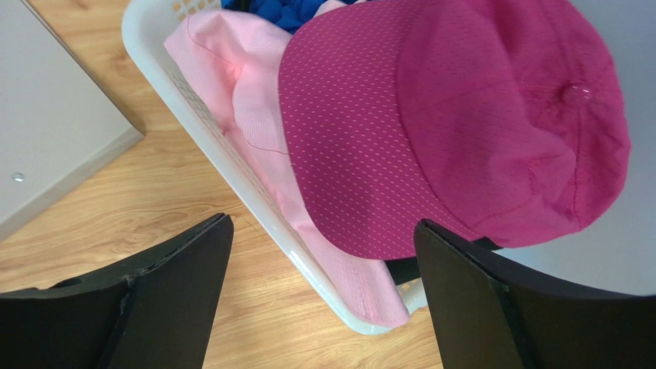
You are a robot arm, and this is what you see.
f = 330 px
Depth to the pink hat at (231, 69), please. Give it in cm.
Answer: Looks like 25.6 centimetres.
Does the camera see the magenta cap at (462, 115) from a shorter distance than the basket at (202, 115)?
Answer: yes
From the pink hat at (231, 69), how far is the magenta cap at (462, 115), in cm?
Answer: Best guess: 17.4 centimetres.
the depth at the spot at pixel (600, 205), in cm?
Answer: Estimated at 22.7 centimetres.
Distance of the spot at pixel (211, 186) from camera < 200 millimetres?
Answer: no
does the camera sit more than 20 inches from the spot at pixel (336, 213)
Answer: no
